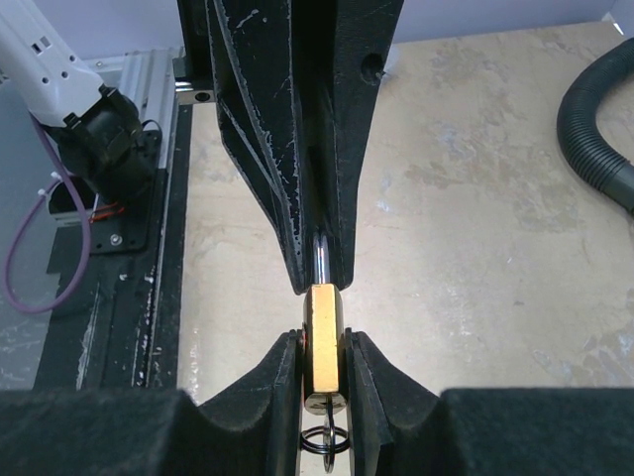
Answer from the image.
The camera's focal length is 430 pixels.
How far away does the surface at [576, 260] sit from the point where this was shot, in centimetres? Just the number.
48.0

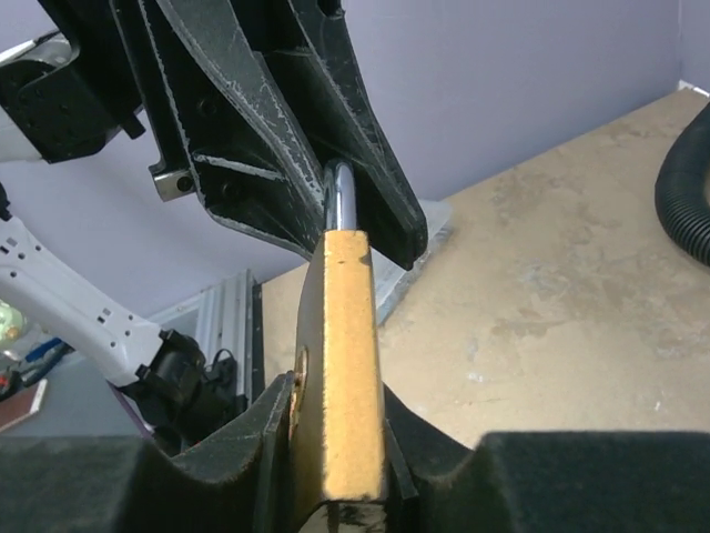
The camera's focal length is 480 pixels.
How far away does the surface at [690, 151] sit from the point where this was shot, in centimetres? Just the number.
56.4

